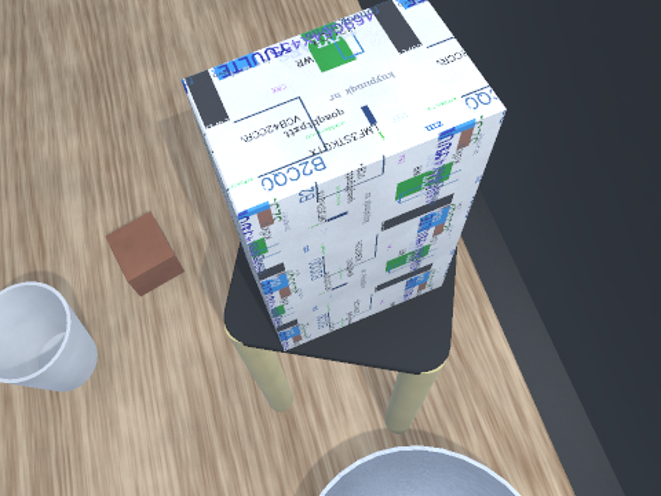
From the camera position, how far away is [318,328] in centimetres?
34.7

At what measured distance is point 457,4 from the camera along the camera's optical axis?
4.437ft

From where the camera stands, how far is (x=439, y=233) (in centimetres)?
29.5

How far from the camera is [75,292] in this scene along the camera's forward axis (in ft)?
2.035

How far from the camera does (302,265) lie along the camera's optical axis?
26.1 centimetres

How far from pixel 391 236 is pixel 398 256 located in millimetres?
28

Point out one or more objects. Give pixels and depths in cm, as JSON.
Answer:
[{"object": "block", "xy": [145, 254], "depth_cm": 58.8}, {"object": "box", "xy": [349, 160], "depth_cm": 20.9}, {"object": "cup", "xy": [32, 339], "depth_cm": 57.6}]

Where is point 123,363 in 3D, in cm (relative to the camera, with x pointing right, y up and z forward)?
(-19.4, -10.8, 59.2)

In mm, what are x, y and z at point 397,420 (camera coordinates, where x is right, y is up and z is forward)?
(50, -132, 509)

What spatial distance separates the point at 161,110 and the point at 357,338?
0.450m

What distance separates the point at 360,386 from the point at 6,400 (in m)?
0.328

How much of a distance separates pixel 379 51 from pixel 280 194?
0.218 feet

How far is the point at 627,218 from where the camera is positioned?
991 mm

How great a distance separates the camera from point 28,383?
1.645 feet

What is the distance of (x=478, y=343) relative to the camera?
1.948 feet
